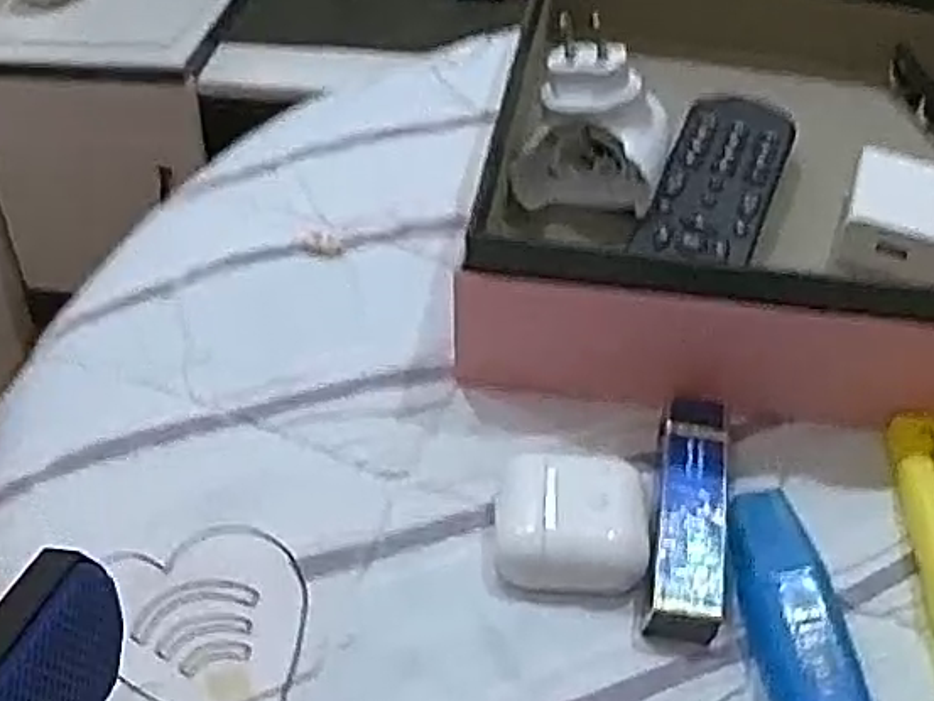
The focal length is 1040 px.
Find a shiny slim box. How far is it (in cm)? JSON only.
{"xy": [691, 539], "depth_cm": 27.5}
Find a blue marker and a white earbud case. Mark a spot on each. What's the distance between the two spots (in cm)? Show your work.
Blue marker: at (809, 676), depth: about 24.5 cm
White earbud case: at (566, 522), depth: about 27.2 cm
Difference in the image plane: about 7.2 cm
Depth difference = 27.2 - 24.5 = 2.7 cm
Total distance = sqrt(difference in the image plane^2 + depth difference^2) = sqrt(7.2^2 + 2.7^2) = 7.7 cm
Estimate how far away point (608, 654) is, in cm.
25.9
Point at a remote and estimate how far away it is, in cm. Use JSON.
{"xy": [718, 178], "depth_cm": 38.5}
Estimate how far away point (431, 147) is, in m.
0.425
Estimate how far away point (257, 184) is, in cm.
40.1
